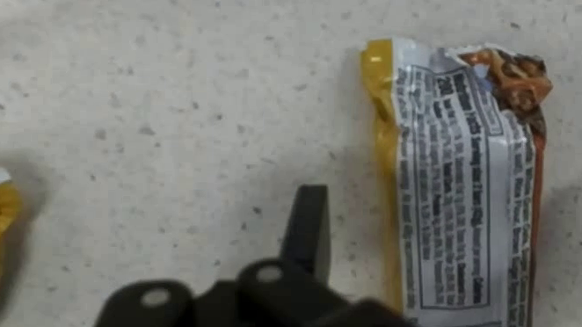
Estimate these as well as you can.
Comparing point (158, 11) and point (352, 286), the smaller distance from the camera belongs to point (158, 11).
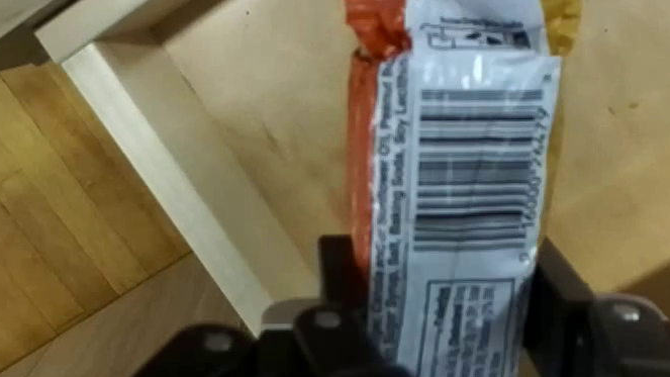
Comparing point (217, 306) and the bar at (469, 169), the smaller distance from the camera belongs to the bar at (469, 169).
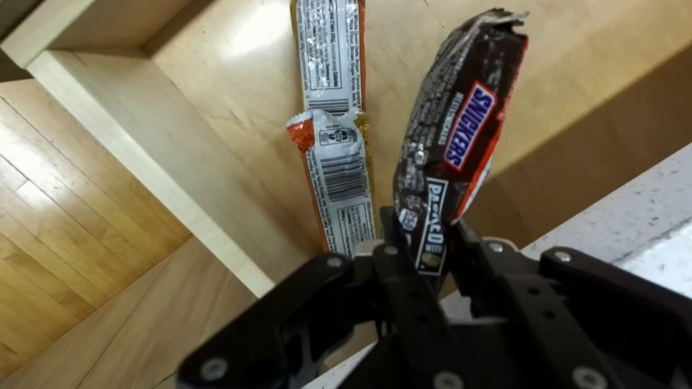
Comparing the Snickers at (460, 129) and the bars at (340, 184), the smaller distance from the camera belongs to the Snickers.
